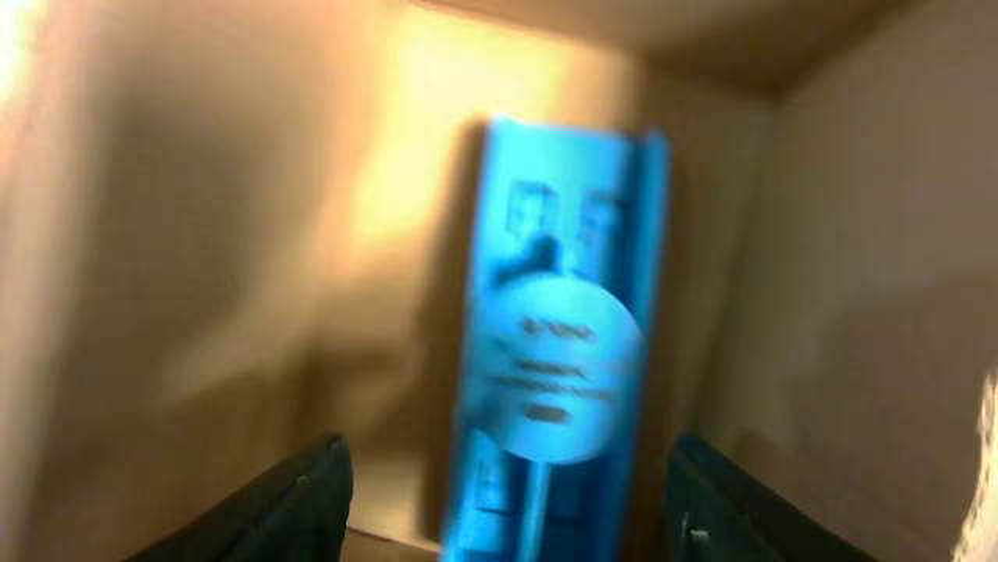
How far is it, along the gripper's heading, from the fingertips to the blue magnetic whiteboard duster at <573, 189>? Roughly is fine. around 0.08 metres
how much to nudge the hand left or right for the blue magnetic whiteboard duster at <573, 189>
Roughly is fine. right: 0.02 metres
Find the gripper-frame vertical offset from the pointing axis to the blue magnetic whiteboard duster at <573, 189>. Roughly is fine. up: 0.03 metres
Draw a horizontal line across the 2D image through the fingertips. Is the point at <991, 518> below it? yes
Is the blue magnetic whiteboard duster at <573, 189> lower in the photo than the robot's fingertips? no
